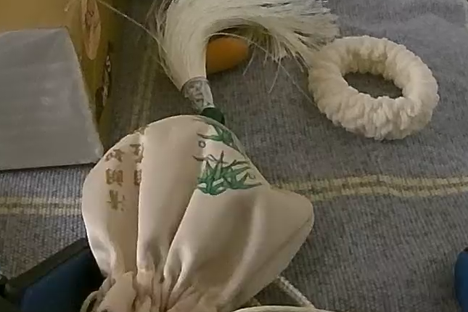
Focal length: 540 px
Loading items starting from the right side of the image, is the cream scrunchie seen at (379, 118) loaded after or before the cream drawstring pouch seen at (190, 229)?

Before

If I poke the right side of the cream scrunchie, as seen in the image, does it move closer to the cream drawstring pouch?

Yes

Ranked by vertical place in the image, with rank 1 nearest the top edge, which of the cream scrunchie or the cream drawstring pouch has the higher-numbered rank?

The cream drawstring pouch

